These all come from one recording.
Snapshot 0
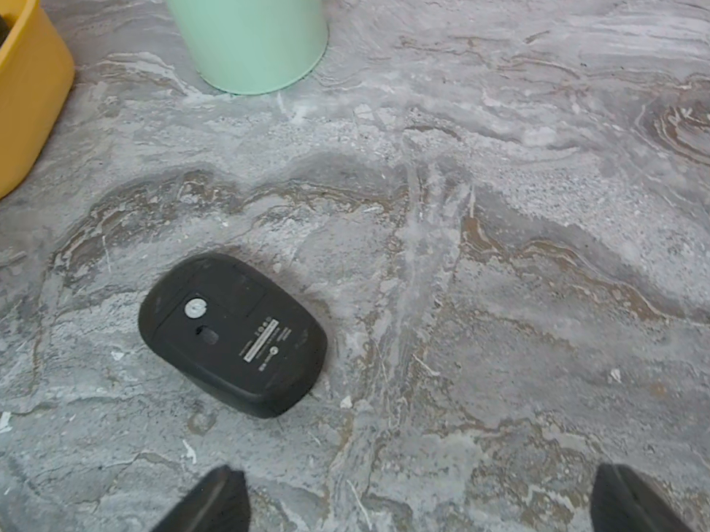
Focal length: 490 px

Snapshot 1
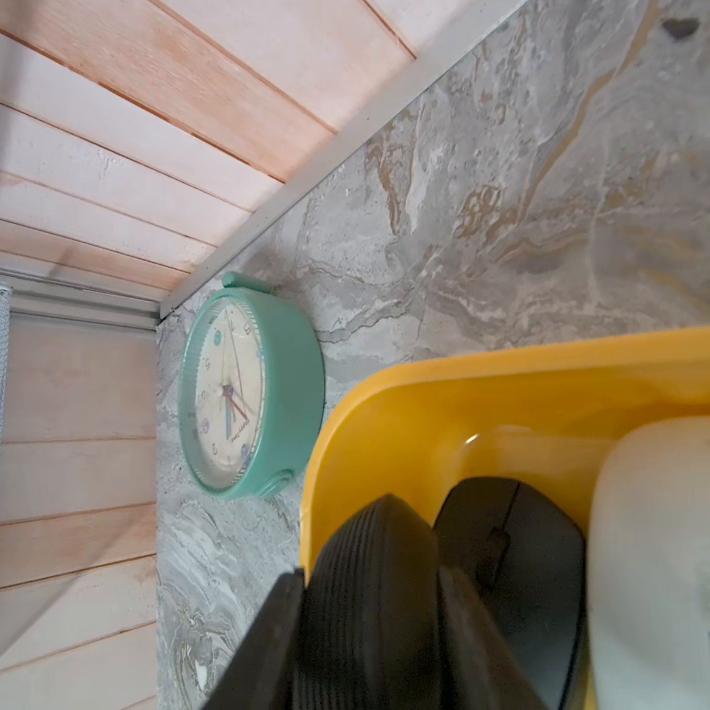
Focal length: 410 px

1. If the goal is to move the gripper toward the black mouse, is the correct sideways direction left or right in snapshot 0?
Left
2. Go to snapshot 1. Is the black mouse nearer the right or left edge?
Right
